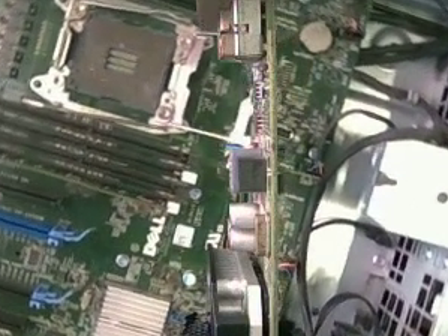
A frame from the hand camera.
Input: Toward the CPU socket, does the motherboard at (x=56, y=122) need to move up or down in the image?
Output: Up
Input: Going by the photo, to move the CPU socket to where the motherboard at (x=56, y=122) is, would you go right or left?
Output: Left
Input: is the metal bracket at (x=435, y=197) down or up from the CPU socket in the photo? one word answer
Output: Down
